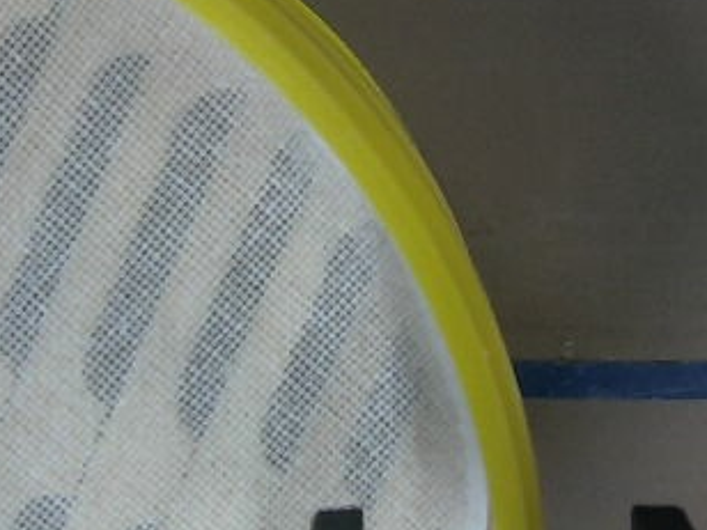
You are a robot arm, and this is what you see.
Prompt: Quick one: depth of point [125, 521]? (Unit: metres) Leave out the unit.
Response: 0.189

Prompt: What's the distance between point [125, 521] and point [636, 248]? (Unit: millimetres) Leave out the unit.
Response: 137

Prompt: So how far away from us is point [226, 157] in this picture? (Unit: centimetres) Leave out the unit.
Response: 17.2

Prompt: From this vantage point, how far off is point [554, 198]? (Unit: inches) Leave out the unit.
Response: 10.1

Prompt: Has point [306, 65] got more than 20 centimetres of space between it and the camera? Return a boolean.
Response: false

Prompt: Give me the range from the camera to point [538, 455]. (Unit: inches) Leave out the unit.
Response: 10.7

